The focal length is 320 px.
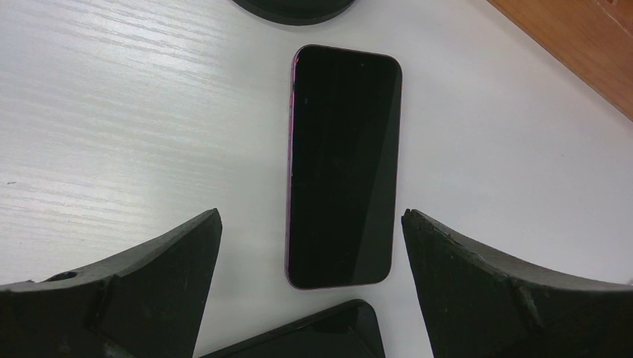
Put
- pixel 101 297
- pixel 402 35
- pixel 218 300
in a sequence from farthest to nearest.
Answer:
pixel 402 35
pixel 218 300
pixel 101 297

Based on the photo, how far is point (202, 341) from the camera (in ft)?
0.610

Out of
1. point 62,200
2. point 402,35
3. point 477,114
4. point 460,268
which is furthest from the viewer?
point 477,114

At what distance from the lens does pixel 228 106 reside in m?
0.183

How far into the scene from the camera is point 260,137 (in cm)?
19.0

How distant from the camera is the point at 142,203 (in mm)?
173

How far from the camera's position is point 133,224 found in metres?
0.172

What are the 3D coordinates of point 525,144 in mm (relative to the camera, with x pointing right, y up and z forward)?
(167, 28, 253)

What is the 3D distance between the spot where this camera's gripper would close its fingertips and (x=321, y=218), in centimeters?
4.8

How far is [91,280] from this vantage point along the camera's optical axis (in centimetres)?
7.0

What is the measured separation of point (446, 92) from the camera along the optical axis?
0.746 feet

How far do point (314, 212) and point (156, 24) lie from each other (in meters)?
0.135

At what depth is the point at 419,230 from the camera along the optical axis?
0.127 m

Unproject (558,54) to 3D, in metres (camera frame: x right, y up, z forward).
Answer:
(0.192, 0.100, 0.252)

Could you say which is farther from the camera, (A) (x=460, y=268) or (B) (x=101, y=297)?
(A) (x=460, y=268)

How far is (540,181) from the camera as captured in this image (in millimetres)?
259

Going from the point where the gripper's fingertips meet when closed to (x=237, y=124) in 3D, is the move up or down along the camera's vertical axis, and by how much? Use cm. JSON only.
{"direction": "up", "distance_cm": 4.8}

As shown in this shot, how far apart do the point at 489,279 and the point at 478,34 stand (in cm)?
21.7

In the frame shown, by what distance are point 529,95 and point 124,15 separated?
0.281 m

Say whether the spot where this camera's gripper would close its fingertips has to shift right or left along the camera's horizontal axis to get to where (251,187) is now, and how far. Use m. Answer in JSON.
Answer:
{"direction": "left", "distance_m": 0.036}

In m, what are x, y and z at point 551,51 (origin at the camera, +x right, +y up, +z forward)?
(0.187, 0.102, 0.252)

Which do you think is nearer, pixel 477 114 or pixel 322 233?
pixel 322 233

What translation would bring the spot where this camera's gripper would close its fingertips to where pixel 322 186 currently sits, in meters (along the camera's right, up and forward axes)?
(0.006, 0.013, 0.046)

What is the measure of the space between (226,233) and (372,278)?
9.8 cm

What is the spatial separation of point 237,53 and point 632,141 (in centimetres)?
35.2

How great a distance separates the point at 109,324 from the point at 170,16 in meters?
0.161

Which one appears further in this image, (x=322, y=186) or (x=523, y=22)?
(x=523, y=22)
